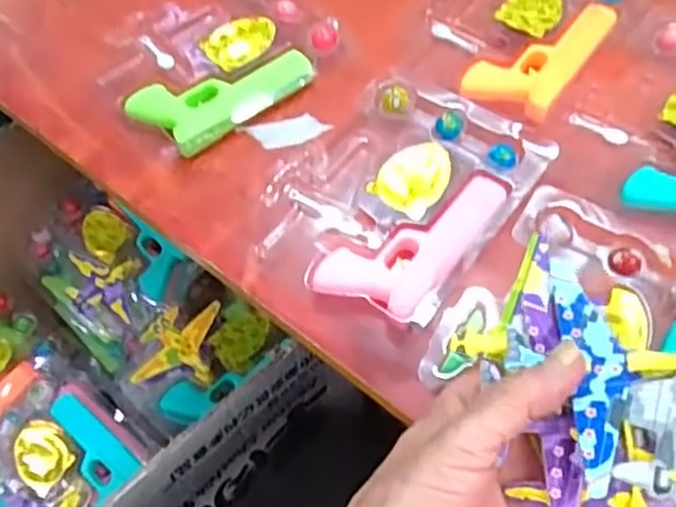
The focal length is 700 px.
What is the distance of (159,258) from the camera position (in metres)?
0.669

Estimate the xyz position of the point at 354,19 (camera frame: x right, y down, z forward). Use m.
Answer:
(0.012, -0.172, 0.517)

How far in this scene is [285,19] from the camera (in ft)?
1.669

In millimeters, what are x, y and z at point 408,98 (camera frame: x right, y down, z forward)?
(46, -102, 462)

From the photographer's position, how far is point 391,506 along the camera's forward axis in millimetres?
255

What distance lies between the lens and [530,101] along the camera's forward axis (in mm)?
464

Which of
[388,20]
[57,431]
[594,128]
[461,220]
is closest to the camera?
[461,220]

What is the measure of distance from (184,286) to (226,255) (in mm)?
282

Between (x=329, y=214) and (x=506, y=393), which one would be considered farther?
(x=329, y=214)

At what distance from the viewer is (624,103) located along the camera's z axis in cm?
46.5

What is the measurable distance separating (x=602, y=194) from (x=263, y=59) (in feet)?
0.794

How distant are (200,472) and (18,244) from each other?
1.082ft

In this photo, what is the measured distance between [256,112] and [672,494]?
1.125 ft

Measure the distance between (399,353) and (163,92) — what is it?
23.9 centimetres

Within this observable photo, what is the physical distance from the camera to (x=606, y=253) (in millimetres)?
398

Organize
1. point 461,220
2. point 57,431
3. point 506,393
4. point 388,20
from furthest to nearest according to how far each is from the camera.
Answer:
point 57,431 → point 388,20 → point 461,220 → point 506,393

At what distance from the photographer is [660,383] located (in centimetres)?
27.5

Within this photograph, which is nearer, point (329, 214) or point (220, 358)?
point (329, 214)

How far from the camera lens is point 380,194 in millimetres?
425

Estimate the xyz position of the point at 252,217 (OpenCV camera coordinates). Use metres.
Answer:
(-0.053, -0.022, 0.434)

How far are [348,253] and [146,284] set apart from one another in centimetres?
32.8

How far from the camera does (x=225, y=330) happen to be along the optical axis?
62.5 cm

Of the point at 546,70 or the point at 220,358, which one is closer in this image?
the point at 546,70
